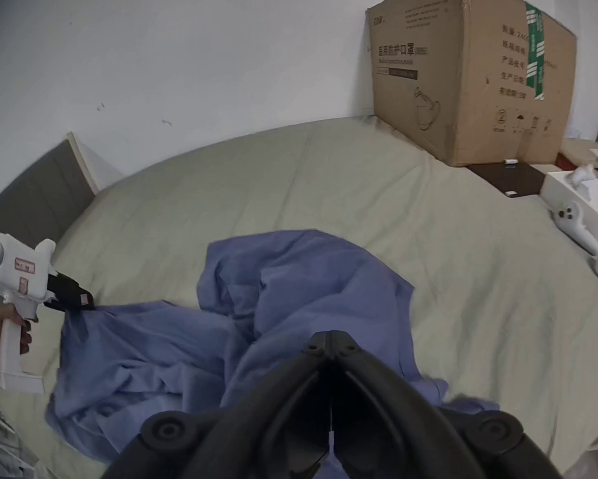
Point (325, 32) sits 700 mm from the camera.
Ranking point (434, 132) and point (351, 296) by depth, the farther comes out as point (434, 132).
Relative to point (421, 330), point (335, 192) is further back by 232 mm.
The range from the camera to point (432, 246) is 299 mm.
